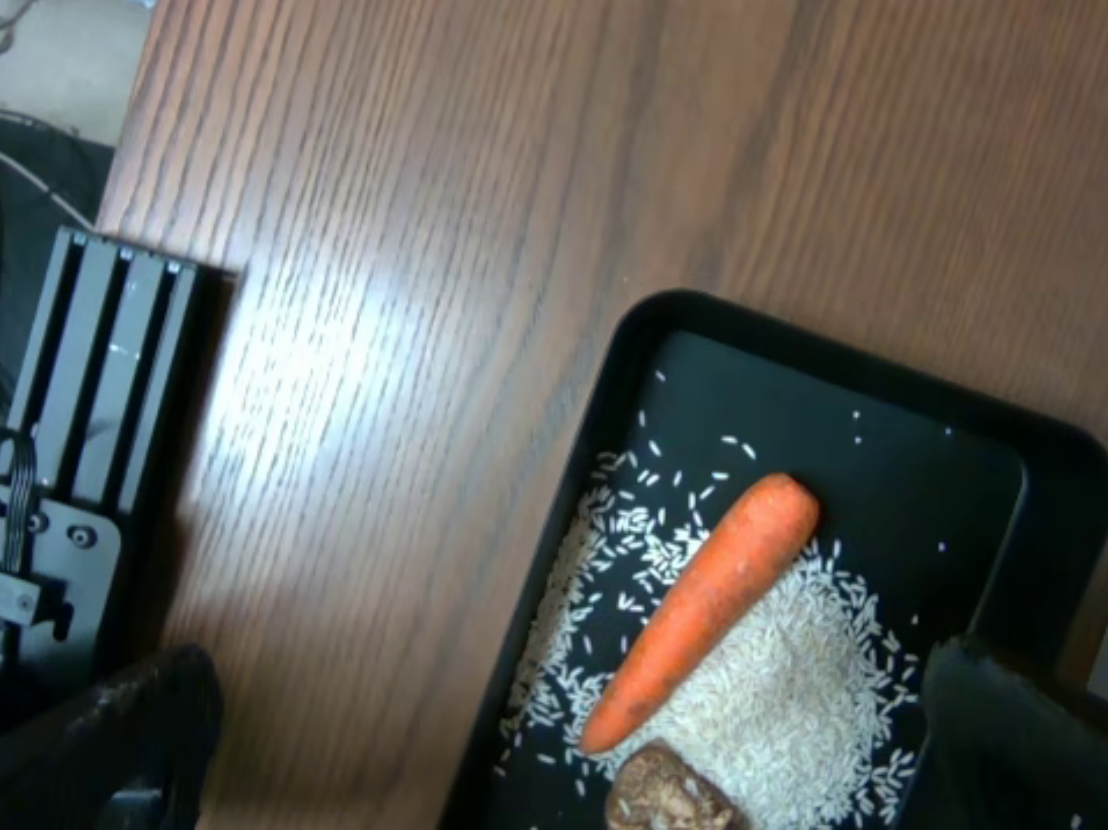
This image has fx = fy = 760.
Let me know the length of the carrot. In cm, please. Roughly is fine. Use a full sentence. Answer: The physical length of the carrot comes to roughly 13 cm.
